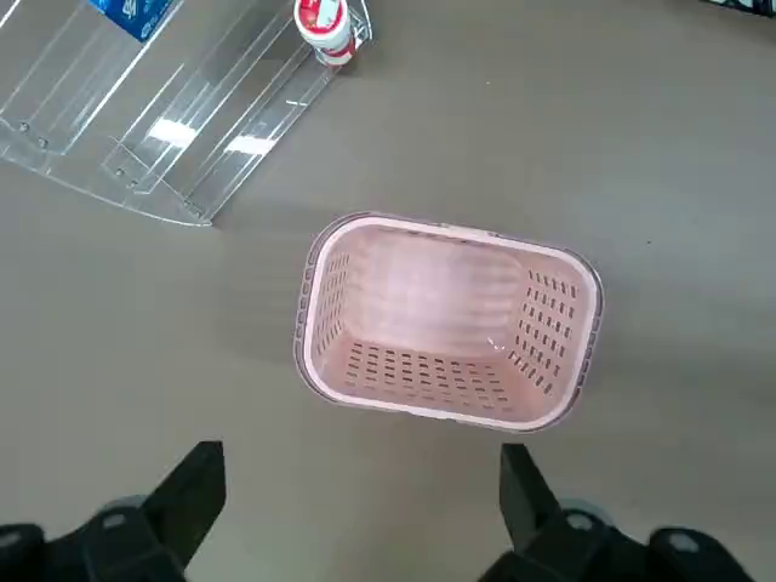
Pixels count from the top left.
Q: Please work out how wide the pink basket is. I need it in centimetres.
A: Approx. 19.8 cm
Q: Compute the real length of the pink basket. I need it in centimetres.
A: Approx. 29.5 cm
